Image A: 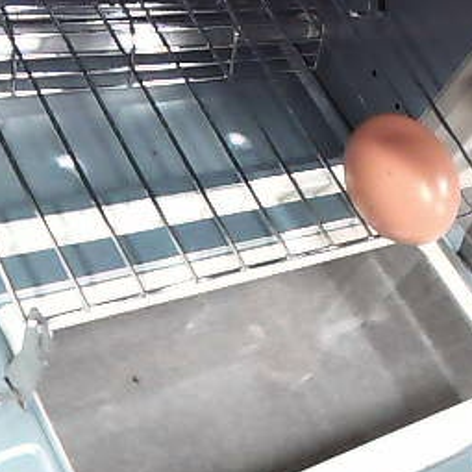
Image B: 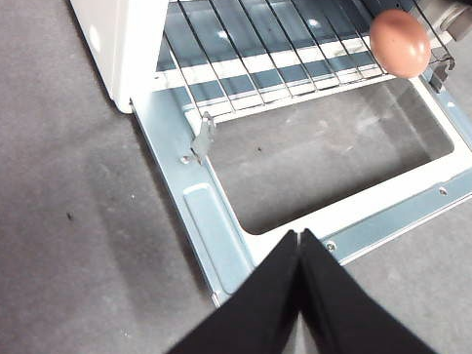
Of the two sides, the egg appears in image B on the right.
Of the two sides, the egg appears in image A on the right.
